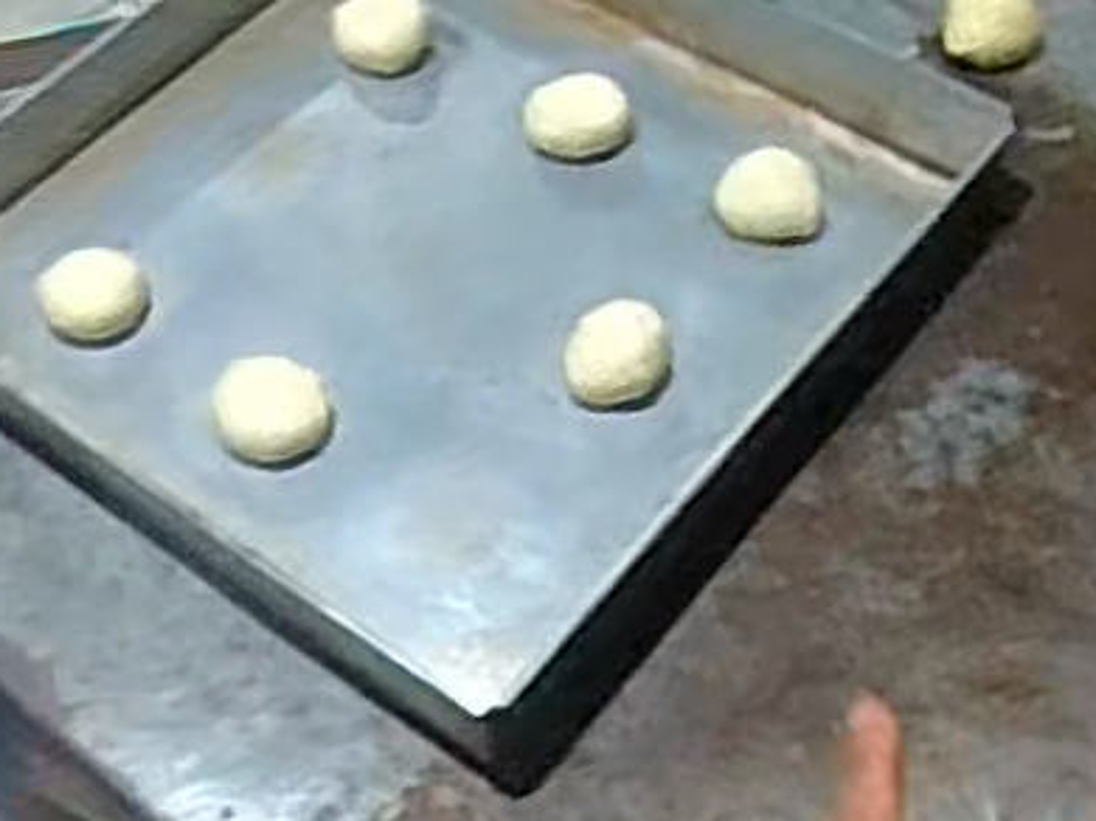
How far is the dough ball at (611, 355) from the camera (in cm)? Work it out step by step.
Endpoints: (616, 298), (615, 409)
Actual size ≈ 5.7 cm
Size in the image = √((616 - 615)² + (409 - 298)²) = 111 px
Focal length ≈ 1730 px
Depth = focal length × actual size / size in the image = 1730 × 5.7 / 111 = 88.8 cm
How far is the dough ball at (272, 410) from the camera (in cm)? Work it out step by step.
Endpoints: (211, 409), (332, 409)
Actual size ≈ 6.1 cm
Size in the image = 332 - 211 = 121 px
Depth = focal length × actual size / size in the image = 1730 × 6.1 / 121 = 87.2 cm
